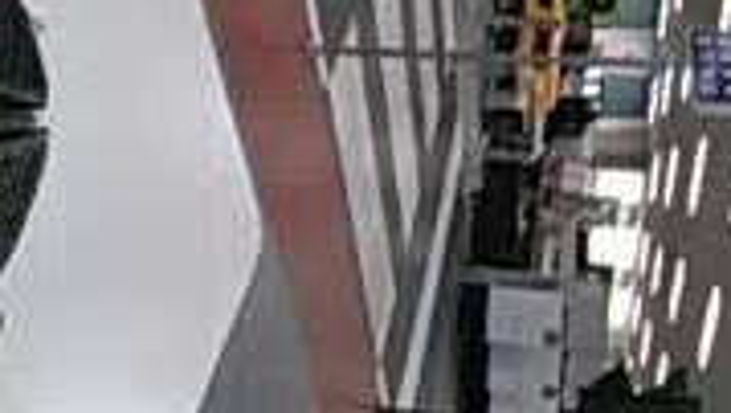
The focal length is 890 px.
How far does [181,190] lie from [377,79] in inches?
169.86

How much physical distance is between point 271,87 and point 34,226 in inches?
116.60

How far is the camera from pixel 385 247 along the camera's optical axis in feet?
18.362

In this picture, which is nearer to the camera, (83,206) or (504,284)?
(83,206)

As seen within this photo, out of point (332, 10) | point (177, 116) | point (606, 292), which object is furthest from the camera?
point (606, 292)

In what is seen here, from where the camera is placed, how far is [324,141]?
13.813ft

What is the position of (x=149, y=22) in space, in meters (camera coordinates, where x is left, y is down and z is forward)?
(0.173, -0.147, 0.691)

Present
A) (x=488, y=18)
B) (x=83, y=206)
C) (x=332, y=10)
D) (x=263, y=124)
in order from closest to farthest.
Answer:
1. (x=83, y=206)
2. (x=263, y=124)
3. (x=332, y=10)
4. (x=488, y=18)

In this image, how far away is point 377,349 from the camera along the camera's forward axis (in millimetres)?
5711

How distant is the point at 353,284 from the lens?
4.984m

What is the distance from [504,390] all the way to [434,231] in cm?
324.3

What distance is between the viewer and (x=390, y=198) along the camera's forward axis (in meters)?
5.546

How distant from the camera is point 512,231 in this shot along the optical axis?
955.3 cm

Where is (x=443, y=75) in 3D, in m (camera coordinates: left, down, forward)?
(-0.601, -1.026, 6.848)

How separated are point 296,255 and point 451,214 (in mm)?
3994

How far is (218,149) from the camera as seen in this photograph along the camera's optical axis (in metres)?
0.857

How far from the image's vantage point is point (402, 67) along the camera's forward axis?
5518 millimetres

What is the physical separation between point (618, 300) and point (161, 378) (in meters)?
10.606

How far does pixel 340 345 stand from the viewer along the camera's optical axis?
16.125 ft

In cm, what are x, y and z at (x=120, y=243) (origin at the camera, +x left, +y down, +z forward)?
(19.0, 2.7, 68.7)

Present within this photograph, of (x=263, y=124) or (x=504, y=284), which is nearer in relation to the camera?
(x=263, y=124)

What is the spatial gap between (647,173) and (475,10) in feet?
13.438
